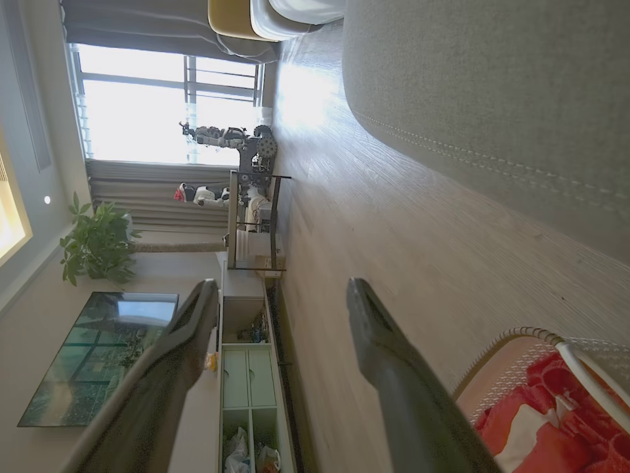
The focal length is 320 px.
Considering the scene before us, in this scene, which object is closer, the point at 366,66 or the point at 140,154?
the point at 366,66

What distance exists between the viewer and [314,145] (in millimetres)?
1844

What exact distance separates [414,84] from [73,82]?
13.809ft

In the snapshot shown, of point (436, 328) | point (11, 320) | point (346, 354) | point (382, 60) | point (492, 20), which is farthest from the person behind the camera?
point (11, 320)

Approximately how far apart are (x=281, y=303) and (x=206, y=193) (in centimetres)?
157.4

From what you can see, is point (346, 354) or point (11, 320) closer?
point (346, 354)

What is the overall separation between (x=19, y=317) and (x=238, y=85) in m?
3.062

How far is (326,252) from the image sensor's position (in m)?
1.579

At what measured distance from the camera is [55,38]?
9.694ft

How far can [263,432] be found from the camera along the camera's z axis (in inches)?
68.42

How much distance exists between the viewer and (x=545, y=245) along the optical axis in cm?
51.5

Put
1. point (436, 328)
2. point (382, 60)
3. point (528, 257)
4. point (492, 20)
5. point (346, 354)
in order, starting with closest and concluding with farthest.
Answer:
1. point (492, 20)
2. point (382, 60)
3. point (528, 257)
4. point (436, 328)
5. point (346, 354)

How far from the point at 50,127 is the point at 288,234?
3022mm

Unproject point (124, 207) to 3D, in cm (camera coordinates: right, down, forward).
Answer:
(-222.7, -33.9, 359.8)

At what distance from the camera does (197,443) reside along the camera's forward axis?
5.737 feet

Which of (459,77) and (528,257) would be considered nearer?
(459,77)

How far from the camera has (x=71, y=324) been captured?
92.30 inches

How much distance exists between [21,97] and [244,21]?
242.2cm

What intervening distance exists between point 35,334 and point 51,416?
2.922 feet

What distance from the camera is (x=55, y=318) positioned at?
2371mm

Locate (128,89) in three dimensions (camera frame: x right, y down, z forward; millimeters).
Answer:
(-2067, -1644, 3412)

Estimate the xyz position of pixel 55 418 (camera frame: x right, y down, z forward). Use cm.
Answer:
(-144.8, 102.0, 165.2)

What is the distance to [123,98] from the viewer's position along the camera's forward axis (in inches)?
134.77
